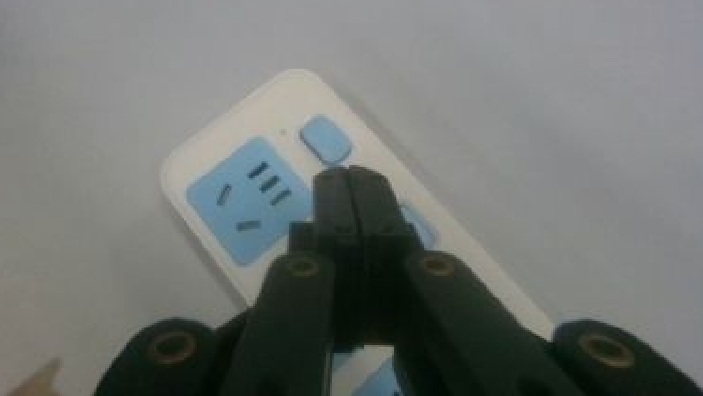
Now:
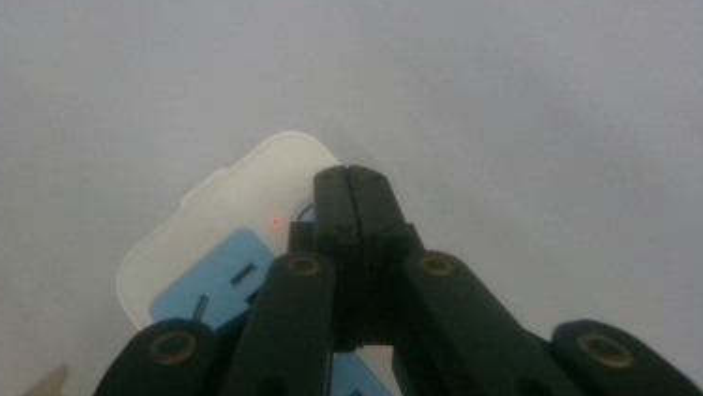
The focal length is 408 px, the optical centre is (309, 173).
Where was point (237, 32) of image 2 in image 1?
[257, 9]
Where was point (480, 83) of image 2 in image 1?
[454, 50]
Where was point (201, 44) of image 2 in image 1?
[229, 17]
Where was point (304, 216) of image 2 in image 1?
[307, 130]
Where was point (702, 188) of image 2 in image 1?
[640, 135]
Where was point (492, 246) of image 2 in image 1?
[462, 176]
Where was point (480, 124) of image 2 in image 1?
[454, 81]
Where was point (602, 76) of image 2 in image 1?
[556, 46]
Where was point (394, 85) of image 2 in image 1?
[383, 50]
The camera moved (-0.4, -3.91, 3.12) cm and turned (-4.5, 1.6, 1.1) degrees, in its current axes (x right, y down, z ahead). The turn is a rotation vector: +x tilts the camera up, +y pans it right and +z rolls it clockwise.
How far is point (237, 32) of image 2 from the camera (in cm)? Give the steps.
Match in image 1: (257, 9)
Lens distortion: small
Corrected for the turn = (257, 9) rotated by (4.5, -1.6, -1.1) degrees = (240, -29)
Disparity in y = -29 - 32 = -61 px
Pixels from centre = -29 - 173 = -202 px
Depth = (focal length * move down - pixels from centre * move ahead) / disparity = (408 * (-3.91) - (-202) * 3.12) / (-61) = (-1595.28 - (-630.24)) / (-61) = -965.04 / (-61) = 15.8 cm
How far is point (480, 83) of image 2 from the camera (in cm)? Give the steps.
Match in image 1: (454, 50)
Lens distortion: small
Corrected for the turn = (454, 50) rotated by (4.5, -1.6, -1.1) degrees = (442, 13)
Disparity in y = 13 - 83 = -70 px
Pixels from centre = 13 - 173 = -160 px
Depth = (focal length * move down - pixels from centre * move ahead) / disparity = (408 * (-3.91) - (-160) * 3.12) / (-70) = (-1595.28 - (-499.2)) / (-70) = -1096.08 / (-70) = 15.7 cm
